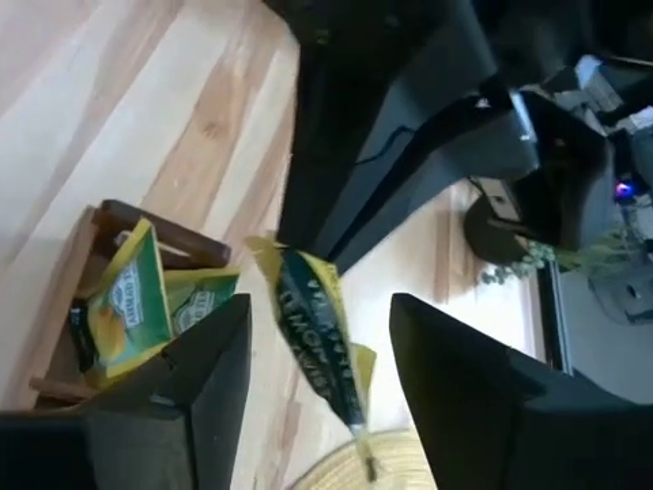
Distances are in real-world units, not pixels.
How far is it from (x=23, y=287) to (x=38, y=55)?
15.1 cm

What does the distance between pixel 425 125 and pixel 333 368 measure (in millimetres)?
74

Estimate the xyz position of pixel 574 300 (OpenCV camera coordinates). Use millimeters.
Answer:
(1544, 344, 2897)

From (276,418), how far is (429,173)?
215 mm

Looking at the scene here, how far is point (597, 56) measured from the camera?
0.134 meters

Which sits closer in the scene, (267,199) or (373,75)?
(373,75)

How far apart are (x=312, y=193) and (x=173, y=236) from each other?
4.62 inches

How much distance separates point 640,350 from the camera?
3306 millimetres

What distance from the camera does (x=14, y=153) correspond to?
23.1 centimetres

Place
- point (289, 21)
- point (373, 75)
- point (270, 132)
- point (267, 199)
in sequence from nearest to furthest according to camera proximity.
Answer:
point (373, 75), point (267, 199), point (270, 132), point (289, 21)

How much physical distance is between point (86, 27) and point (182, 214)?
0.146 m

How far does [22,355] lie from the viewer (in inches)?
7.98

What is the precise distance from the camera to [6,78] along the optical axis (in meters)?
0.241

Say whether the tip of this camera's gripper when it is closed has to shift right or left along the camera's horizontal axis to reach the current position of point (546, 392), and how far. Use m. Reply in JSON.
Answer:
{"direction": "right", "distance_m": 0.030}

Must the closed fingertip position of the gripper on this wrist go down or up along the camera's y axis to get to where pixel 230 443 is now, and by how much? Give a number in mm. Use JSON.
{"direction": "down", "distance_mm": 19}

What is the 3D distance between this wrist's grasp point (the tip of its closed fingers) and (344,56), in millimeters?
72

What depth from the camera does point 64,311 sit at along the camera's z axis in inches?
7.12

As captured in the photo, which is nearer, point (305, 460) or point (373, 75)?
point (373, 75)

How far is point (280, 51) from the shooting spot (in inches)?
16.62

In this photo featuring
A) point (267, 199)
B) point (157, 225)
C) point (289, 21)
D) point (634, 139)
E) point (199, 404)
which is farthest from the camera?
point (634, 139)

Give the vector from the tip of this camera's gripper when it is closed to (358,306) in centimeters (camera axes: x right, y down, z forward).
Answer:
(2.5, 3.3, 26.1)

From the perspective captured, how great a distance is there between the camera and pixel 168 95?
0.315 metres

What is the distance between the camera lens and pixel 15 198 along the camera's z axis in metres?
0.224

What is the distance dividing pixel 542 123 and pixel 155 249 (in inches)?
6.42

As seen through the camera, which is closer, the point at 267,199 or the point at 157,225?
the point at 157,225

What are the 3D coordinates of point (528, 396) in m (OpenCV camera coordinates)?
(0.028, 0.021, 0.063)

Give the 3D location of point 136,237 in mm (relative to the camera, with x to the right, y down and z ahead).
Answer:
(-87, -3, 196)
